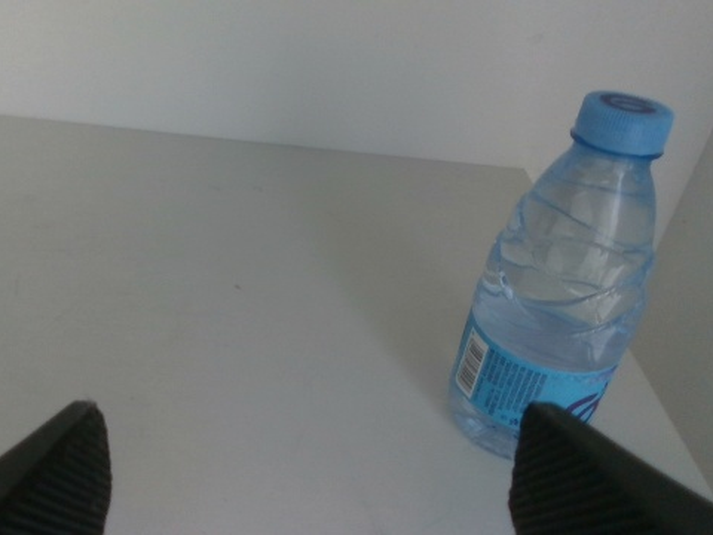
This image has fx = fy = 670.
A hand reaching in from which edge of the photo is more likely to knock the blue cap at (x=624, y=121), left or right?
Right.

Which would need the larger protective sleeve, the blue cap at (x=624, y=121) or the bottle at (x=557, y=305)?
The bottle.

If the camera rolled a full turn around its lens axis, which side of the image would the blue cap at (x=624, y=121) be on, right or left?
Right.

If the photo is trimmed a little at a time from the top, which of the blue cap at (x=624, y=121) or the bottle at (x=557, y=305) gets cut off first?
The blue cap.

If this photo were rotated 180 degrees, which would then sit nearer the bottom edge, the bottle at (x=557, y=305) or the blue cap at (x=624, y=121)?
The blue cap.

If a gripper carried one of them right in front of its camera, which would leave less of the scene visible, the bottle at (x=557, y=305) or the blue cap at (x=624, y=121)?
The bottle.

